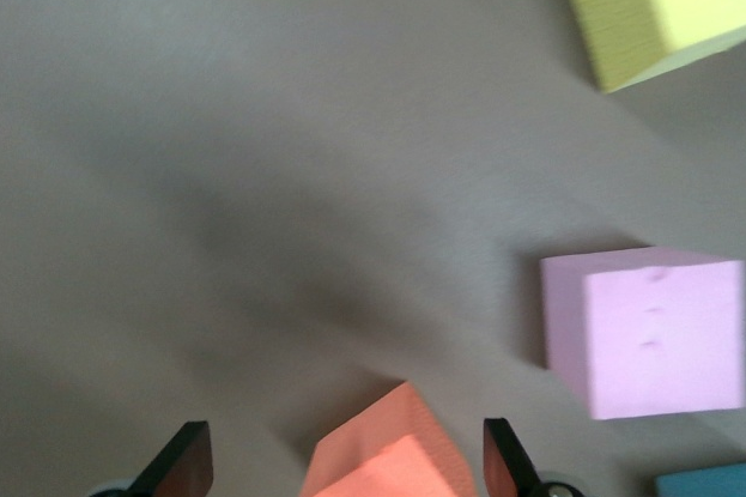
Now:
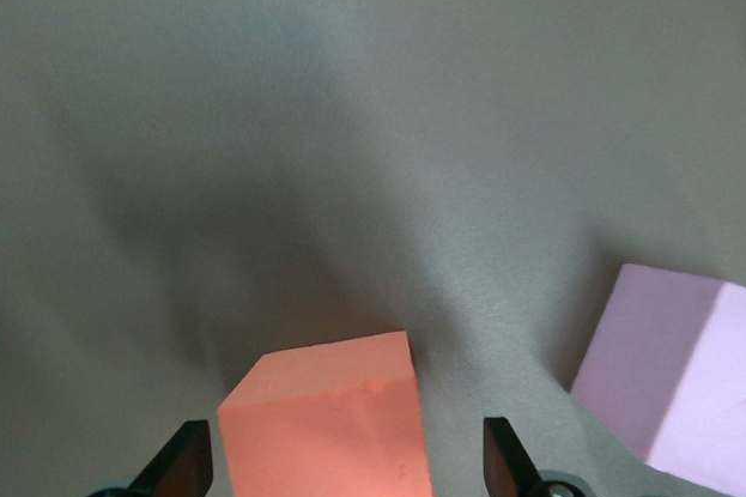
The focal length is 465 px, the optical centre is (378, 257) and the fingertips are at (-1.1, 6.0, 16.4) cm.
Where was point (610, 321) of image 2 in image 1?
[549, 307]
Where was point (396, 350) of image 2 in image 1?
[402, 403]
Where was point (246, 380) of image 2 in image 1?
[309, 473]
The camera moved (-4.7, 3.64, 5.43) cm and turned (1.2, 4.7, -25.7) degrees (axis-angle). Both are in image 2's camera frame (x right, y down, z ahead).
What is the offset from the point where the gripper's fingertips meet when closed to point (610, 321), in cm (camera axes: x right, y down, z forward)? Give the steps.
In image 1: (549, 307)
Lens distortion: small
With the camera's turn undone = (549, 307) rotated by (-1.2, -4.7, 25.7) degrees = (469, 375)
Parallax in x = 469 - 610 = -141 px
Pixels from centre = 469 - 378 = 91 px
Depth = (focal length × move right - pixels from centre × move ahead) / parallax = (465 × (-4.7) - 91 × 5.43) / (-141) = (-2185.5 - 494.13) / (-141) = -2679.63 / (-141) = 19.0 cm
Right of the camera = (x - centre x) × depth / focal length = (610 - 378) × 19.0 / 465 = 9.5 cm
Down from the camera = (y - centre y) × depth / focal length = (321 - 257) × 19.0 / 465 = 2.6 cm
From the fingertips = (right, down, depth) - fingertips = (9.5, 2.6, 19.0) - (-1.1, 6.0, 16.4) = (10.6, -3.4, 2.6) cm
If I closed now, would that point be between the fingertips? no
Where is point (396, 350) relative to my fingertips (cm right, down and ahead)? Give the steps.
In image 1: (402, 403)
Lens distortion: small
With the camera's turn undone = (402, 403) rotated by (-1.2, -4.7, 25.7) degrees = (297, 402)
Parallax in x = 297 - 396 = -99 px
Pixels from centre = 297 - 378 = -81 px
Depth = (focal length × move right - pixels from centre × move ahead) / parallax = (465 × (-4.7) - (-81) × 5.43) / (-99) = (-2185.5 - (-439.83)) / (-99) = -1745.67 / (-99) = 17.6 cm
Right of the camera = (x - centre x) × depth / focal length = (396 - 378) × 17.6 / 465 = 0.7 cm
Down from the camera = (y - centre y) × depth / focal length = (350 - 257) × 17.6 / 465 = 3.5 cm
From the fingertips = (right, down, depth) - fingertips = (0.7, 3.5, 17.6) - (-1.1, 6.0, 16.4) = (1.8, -2.5, 1.2) cm
If I closed now, would that point be between the fingertips? no
